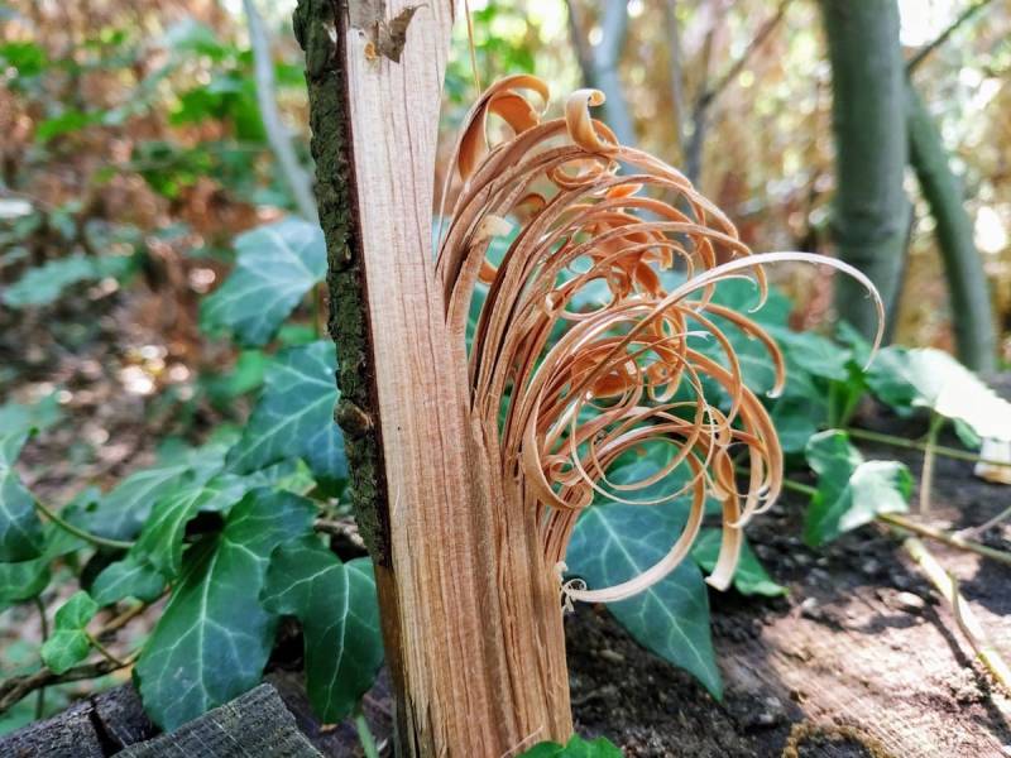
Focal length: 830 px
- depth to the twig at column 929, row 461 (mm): 283
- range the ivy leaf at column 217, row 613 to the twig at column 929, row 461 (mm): 232
